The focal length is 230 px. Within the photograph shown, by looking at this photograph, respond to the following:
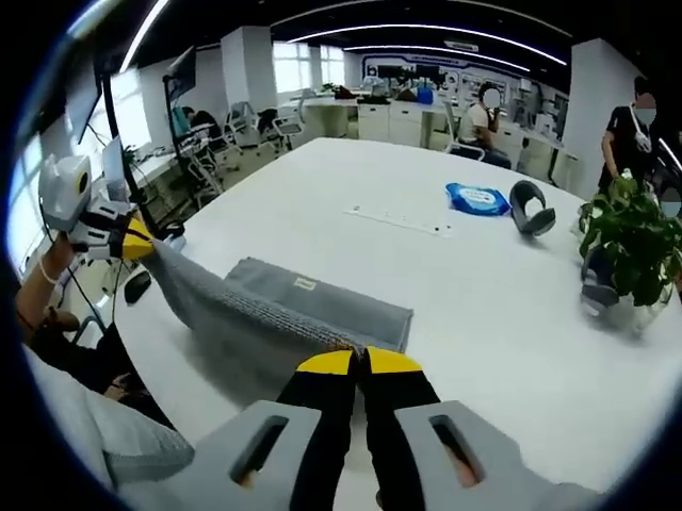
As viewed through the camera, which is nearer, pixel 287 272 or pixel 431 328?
pixel 431 328

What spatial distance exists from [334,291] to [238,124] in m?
4.15

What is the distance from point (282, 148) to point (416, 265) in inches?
130.38

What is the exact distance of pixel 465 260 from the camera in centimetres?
40.9

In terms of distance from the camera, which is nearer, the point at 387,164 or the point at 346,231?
the point at 346,231

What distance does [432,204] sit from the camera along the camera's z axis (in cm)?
56.1

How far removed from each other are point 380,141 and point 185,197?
2444 mm

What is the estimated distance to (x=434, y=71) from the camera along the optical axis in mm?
4091

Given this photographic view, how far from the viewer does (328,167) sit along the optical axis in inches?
30.04

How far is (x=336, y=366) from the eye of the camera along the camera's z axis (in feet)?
0.29

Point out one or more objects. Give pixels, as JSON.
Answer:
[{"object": "towel", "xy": [288, 314]}]

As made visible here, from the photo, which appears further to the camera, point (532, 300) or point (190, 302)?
point (532, 300)

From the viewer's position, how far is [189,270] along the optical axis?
17.2cm

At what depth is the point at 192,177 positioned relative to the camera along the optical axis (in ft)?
5.73

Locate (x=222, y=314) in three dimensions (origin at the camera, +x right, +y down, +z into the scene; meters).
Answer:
(-0.113, 0.057, 0.166)

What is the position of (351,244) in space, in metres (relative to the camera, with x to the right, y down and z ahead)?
(-0.003, -0.009, 0.456)

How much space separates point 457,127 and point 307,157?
1.62 meters

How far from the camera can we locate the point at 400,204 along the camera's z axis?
563 mm
